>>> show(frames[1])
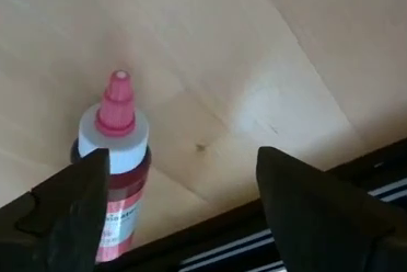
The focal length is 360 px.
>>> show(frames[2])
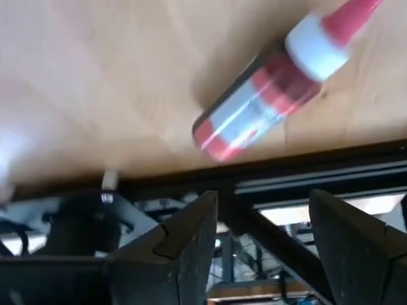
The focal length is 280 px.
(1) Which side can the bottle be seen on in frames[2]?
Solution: Right
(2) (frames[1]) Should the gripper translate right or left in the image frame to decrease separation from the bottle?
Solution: Left
